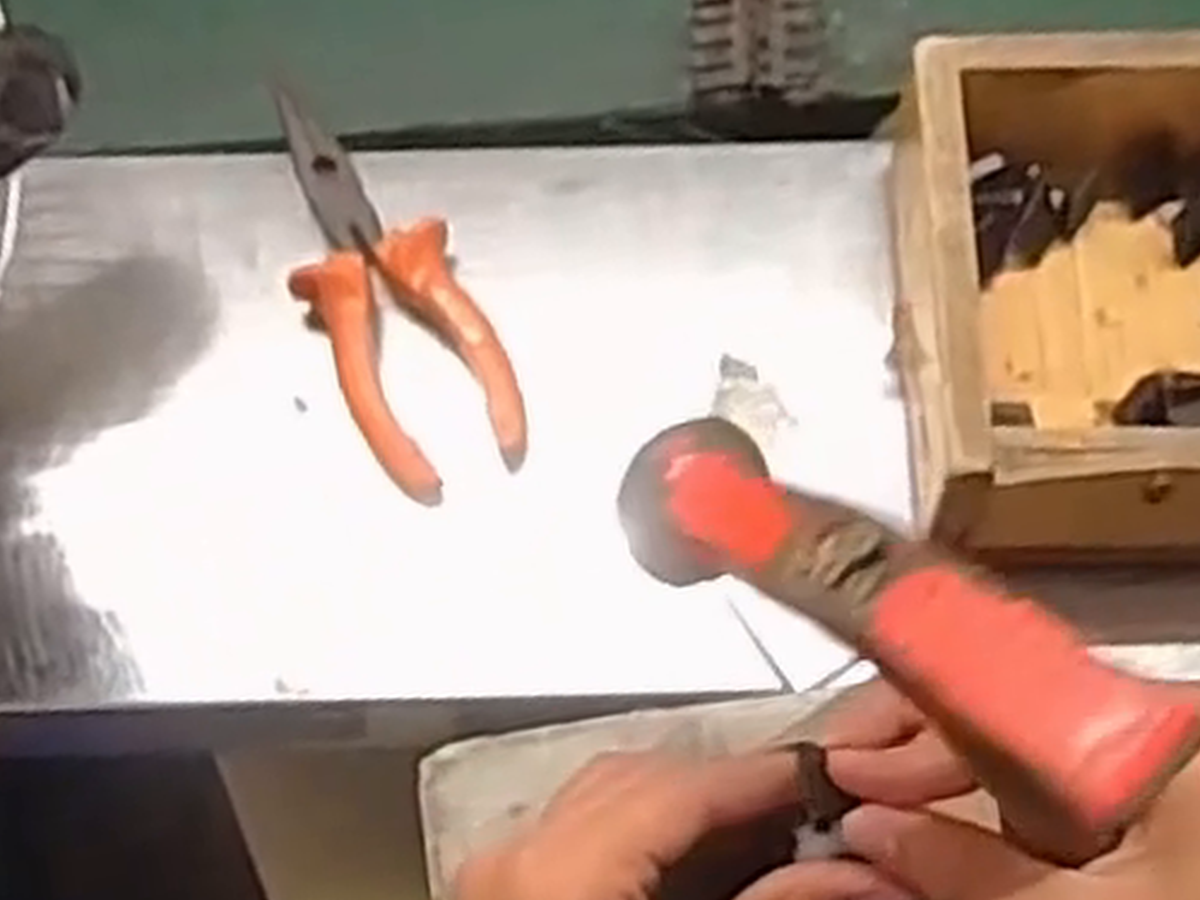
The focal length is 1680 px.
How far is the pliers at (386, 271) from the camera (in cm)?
53.3
